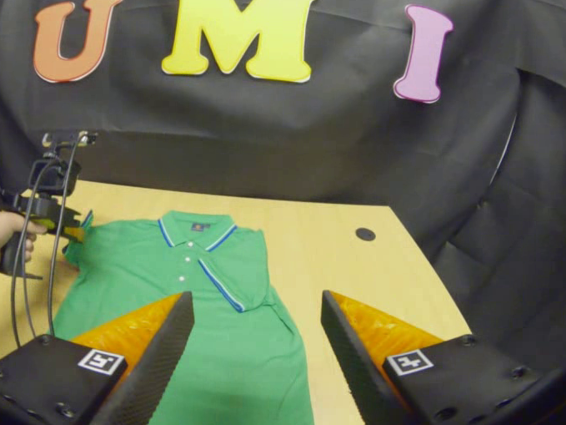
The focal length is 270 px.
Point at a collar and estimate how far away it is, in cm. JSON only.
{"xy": [179, 231], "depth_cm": 56.6}
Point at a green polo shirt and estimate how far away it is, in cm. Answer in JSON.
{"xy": [124, 280], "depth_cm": 40.5}
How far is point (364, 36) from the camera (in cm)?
52.8
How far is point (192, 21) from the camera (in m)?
0.522
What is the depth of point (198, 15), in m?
0.516
